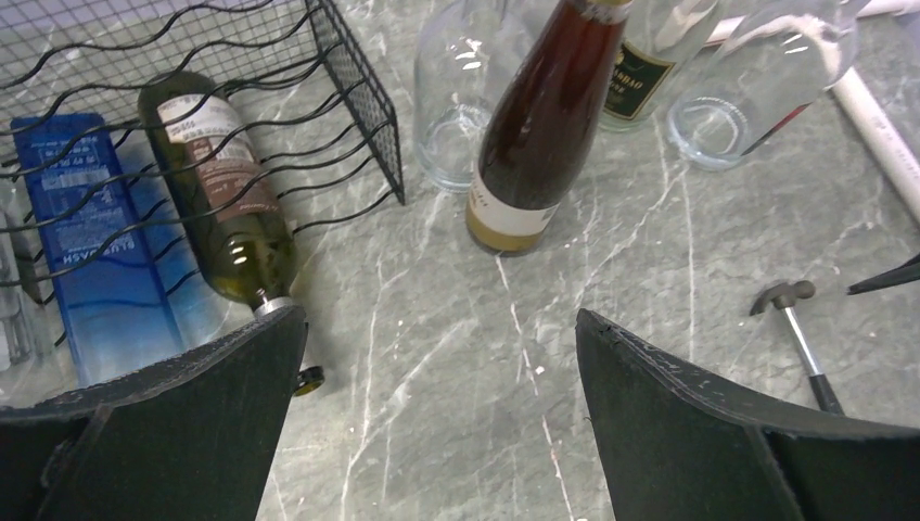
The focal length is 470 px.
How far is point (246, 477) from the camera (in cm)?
11.0
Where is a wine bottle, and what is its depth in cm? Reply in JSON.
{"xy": [221, 206], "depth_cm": 33.5}
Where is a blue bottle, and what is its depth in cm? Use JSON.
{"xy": [91, 233], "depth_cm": 33.5}
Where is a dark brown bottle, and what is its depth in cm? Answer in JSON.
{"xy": [536, 141], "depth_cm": 27.9}
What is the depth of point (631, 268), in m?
0.448
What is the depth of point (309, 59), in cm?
48.4
